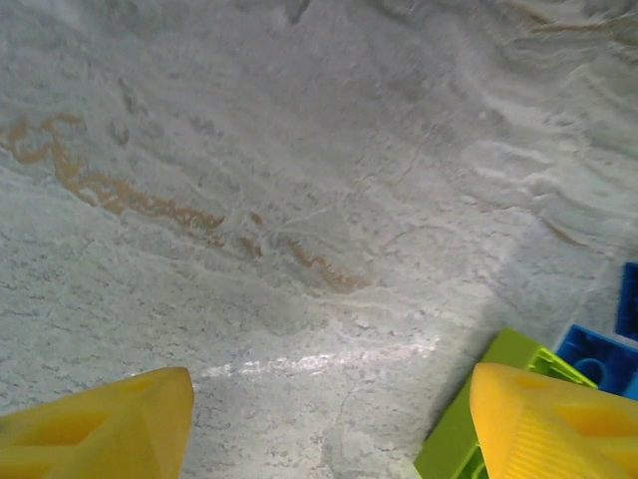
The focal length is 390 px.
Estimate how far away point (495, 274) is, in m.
0.150
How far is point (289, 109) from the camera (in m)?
0.125
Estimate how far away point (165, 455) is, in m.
0.079
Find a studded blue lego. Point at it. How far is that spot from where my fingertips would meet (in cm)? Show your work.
Where the fingertips would meet: at (329, 387), depth ≈ 9.3 cm
Studded blue lego: at (608, 361), depth ≈ 14.4 cm
Ahead = object depth - fingertip depth = 14.4 - 9.3 = 5.1 cm
Right of the fingertips ≈ 10.5 cm
Down from the fingertips ≈ 1.0 cm
Straight-line distance = sqrt(ahead^2 + right^2 + down^2) = sqrt(5.1^2 + 10.5^2 + 1.0^2) = 11.7 cm
